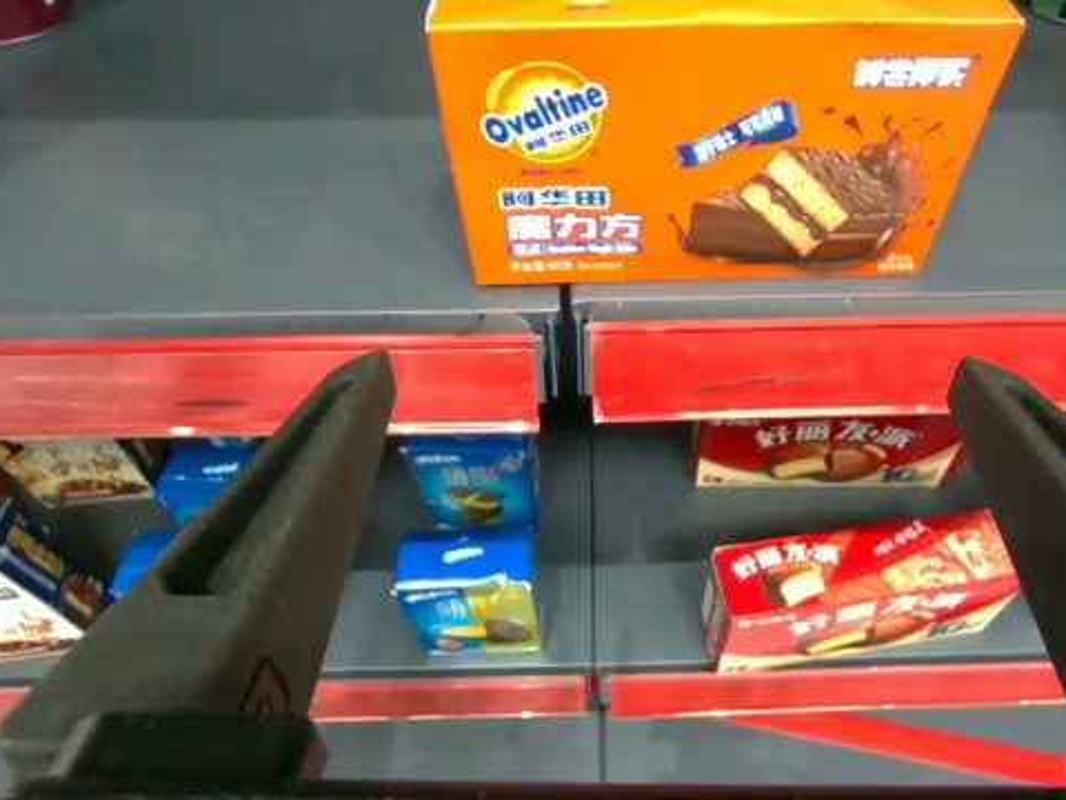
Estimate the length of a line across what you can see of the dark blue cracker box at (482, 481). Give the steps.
True size ≈ 10.1 cm
Edges: (416, 481), (536, 481)
Size in the image = 536 - 416 = 120 px
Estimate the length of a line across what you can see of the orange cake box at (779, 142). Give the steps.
True size ≈ 17.9 cm
Edges: (447, 142), (973, 142)
Size in the image = 973 - 447 = 526 px
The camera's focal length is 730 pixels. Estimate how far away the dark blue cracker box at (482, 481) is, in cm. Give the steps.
Distance from the camera = focal length * true size / size in the image = 730 * 10.1 / 120 = 61.4 cm
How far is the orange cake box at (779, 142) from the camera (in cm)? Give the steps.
Distance from the camera = focal length * true size / size in the image = 730 * 17.9 / 526 = 24.8 cm
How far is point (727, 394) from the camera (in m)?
0.298
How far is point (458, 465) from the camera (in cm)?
59.4
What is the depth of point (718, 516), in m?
0.697
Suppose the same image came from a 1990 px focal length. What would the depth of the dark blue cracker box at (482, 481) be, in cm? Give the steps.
Distance from the camera = focal length * true size / size in the image = 1990 * 10.1 / 120 = 167.5 cm
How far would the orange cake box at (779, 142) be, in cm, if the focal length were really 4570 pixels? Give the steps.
Distance from the camera = focal length * true size / size in the image = 4570 * 17.9 / 526 = 155.5 cm
